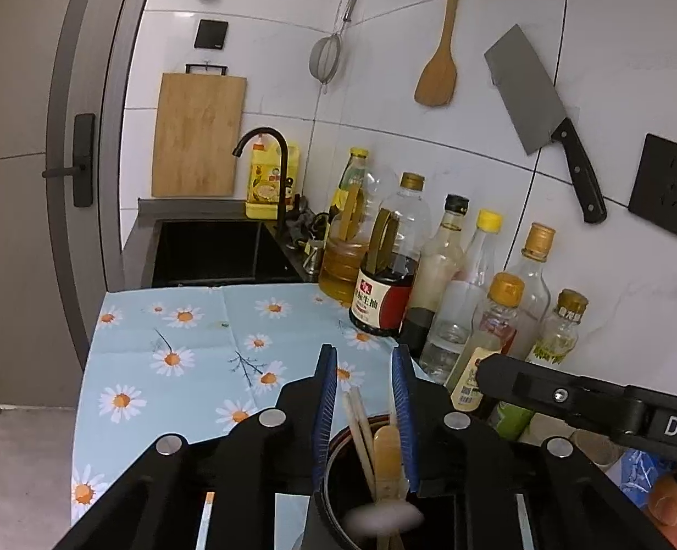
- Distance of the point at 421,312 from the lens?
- ~47.9 cm.
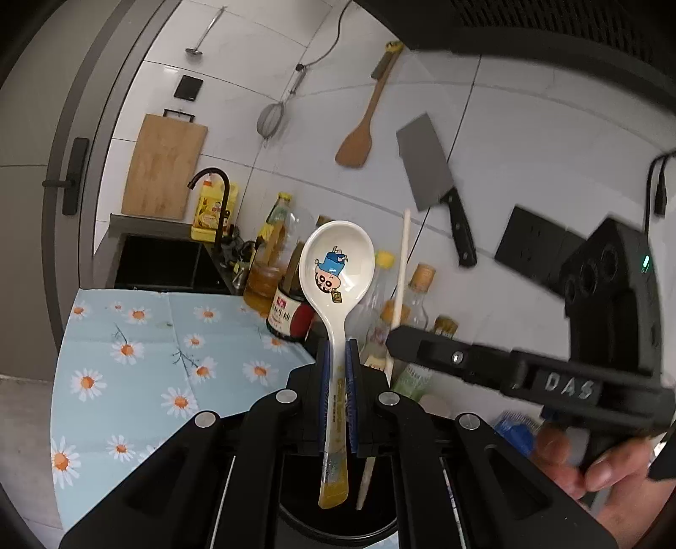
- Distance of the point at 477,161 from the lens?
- ~34.4 cm.
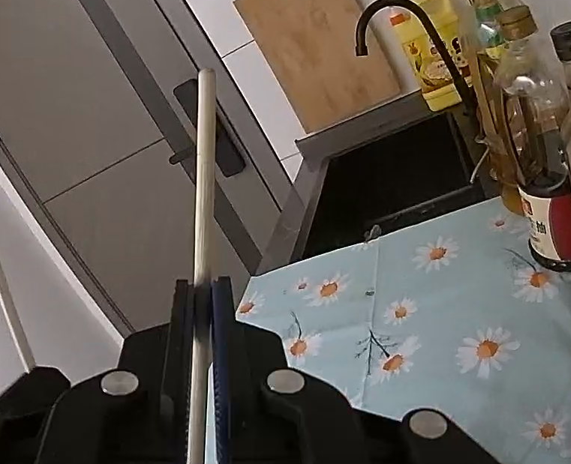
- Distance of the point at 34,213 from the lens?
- ~147.5 cm.
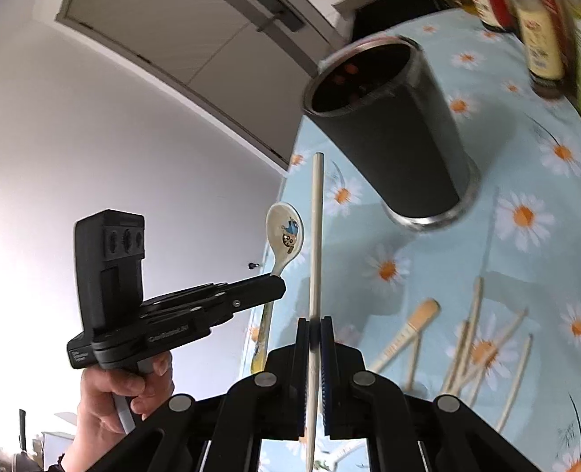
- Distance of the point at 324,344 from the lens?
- ~9.6 cm.
